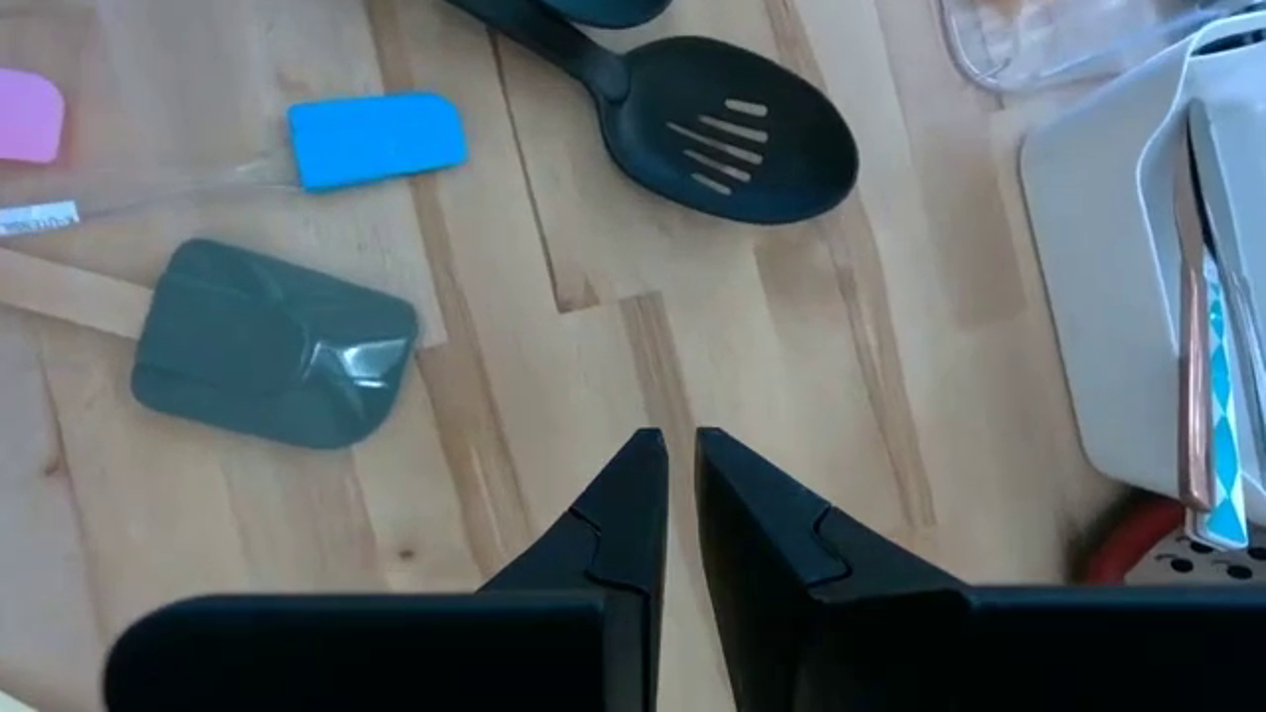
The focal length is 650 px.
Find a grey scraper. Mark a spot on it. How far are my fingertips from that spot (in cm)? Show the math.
Where the fingertips would meet: pixel (692, 463), depth ≈ 10.9 cm
Grey scraper: pixel (268, 366), depth ≈ 22.2 cm
Forward = object depth - fingertip depth = 22.2 - 10.9 = 11.3 cm
Right of the fingertips ≈ -13.6 cm
Down from the fingertips ≈ -1.4 cm
Distance = sqrt(forward^2 + right^2 + down^2) = sqrt(11.3^2 + (-13.6)^2 + (-1.4)^2) = 17.7 cm
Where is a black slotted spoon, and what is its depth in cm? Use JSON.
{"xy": [732, 135], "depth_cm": 26.3}
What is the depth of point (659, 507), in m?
0.078
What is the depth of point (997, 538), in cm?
29.7
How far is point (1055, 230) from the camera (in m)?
0.294
